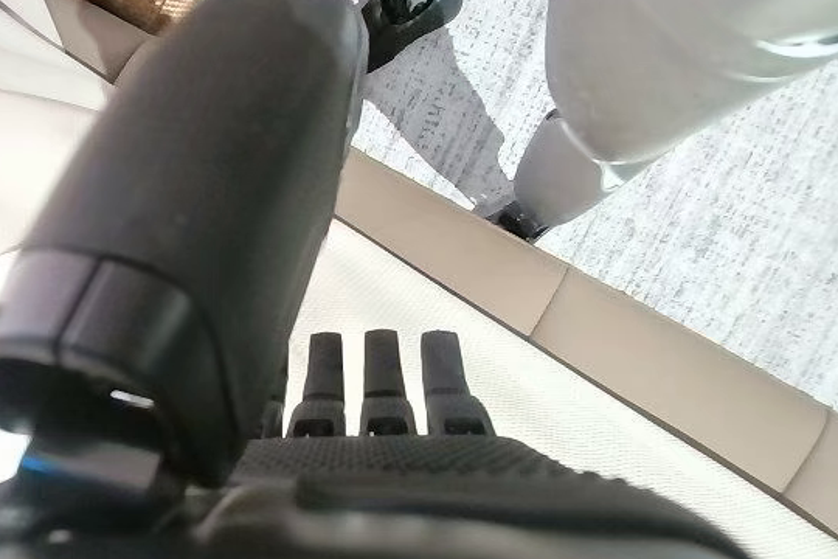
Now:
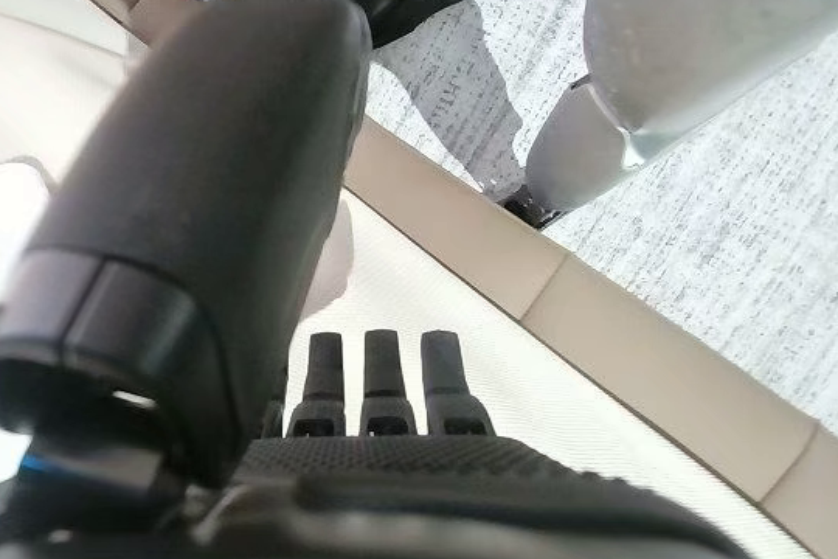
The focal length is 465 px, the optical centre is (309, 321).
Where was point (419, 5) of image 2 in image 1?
[397, 35]
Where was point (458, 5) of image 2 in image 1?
[435, 32]
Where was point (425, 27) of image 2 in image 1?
[405, 54]
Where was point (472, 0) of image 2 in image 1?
[448, 26]
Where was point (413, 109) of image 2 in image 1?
[399, 134]
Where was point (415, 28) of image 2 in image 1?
[395, 57]
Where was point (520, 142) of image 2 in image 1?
[507, 155]
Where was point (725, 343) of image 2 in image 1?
[728, 333]
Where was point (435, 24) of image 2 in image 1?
[414, 50]
